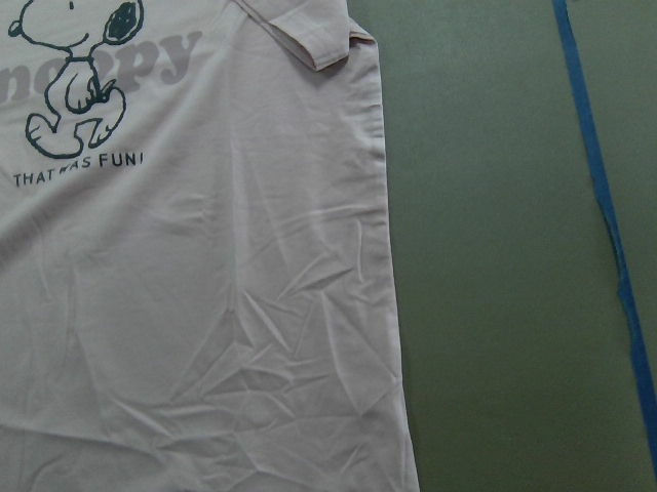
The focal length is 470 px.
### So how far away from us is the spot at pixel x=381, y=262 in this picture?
329 mm or so.

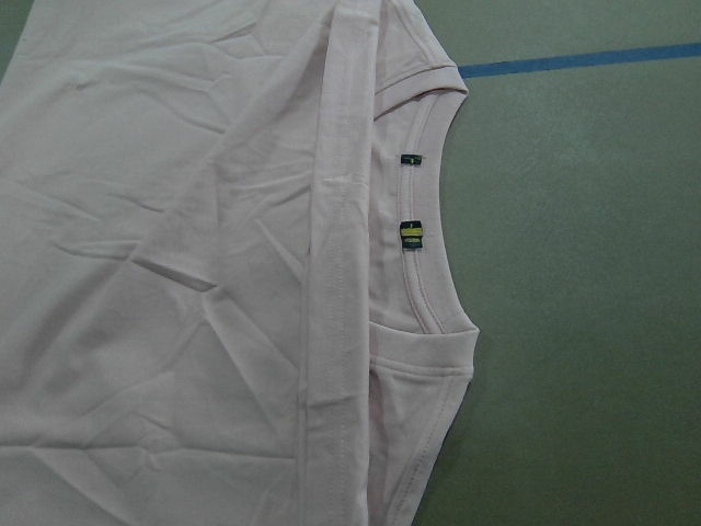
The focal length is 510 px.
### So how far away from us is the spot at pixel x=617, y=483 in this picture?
220 mm or so.

